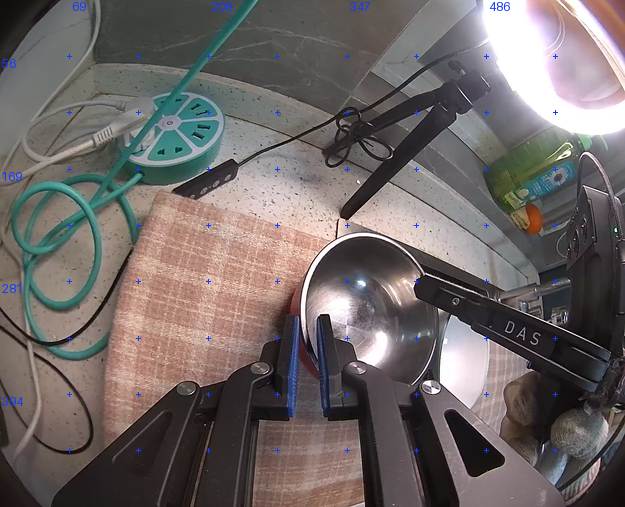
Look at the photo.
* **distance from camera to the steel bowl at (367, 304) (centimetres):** 17.6
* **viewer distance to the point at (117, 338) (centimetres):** 11.4
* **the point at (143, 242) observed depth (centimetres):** 14.0
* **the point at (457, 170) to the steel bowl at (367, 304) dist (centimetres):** 27.0
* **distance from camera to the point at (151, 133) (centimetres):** 16.2
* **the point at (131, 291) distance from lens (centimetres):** 12.8
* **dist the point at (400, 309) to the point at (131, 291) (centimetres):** 19.7
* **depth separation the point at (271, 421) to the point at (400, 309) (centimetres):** 3.2
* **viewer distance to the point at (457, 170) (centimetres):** 29.1
